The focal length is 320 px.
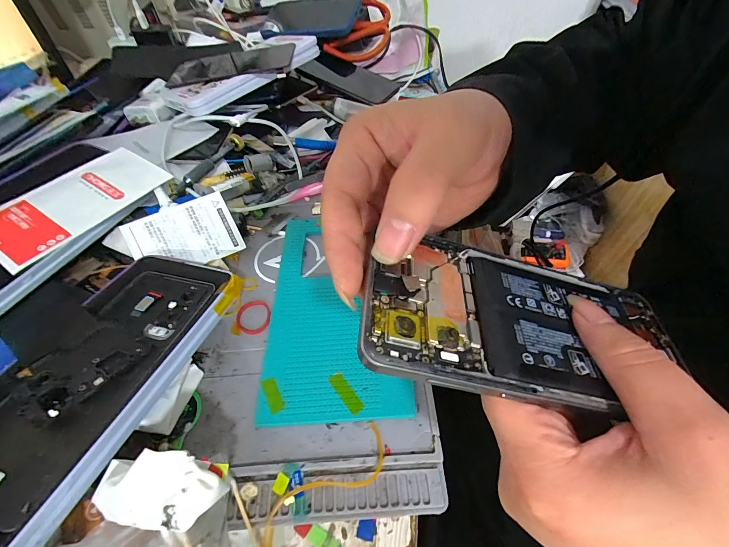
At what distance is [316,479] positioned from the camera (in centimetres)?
20.1

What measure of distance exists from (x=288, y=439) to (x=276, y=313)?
9.9 cm

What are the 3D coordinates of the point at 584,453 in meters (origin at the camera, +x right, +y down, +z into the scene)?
(0.077, 0.063, 0.113)

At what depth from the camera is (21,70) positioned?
314 mm

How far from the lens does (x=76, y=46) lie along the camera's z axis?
55.9 centimetres

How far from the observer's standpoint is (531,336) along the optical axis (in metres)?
0.140

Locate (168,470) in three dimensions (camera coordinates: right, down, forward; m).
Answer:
(-0.097, 0.097, 0.160)

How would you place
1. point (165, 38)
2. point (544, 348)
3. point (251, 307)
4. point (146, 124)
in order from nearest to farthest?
point (544, 348) → point (251, 307) → point (146, 124) → point (165, 38)

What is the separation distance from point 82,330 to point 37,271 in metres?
0.066

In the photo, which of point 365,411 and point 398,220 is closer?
point 398,220

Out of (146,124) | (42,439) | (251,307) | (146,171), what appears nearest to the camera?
(42,439)

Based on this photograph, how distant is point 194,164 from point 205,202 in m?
0.094

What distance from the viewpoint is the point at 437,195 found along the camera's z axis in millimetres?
126

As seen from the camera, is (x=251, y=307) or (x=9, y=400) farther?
(x=251, y=307)

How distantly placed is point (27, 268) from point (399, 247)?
286 mm

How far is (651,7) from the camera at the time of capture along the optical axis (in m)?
0.234

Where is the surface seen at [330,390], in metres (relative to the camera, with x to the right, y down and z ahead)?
(-0.024, 0.084, 0.230)

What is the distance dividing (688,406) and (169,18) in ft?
2.838

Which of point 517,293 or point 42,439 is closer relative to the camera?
point 517,293

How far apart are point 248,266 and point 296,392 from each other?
0.133 m

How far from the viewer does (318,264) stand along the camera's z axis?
1.003ft

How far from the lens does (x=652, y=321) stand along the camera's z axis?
6.77 inches

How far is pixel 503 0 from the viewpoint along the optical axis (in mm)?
804
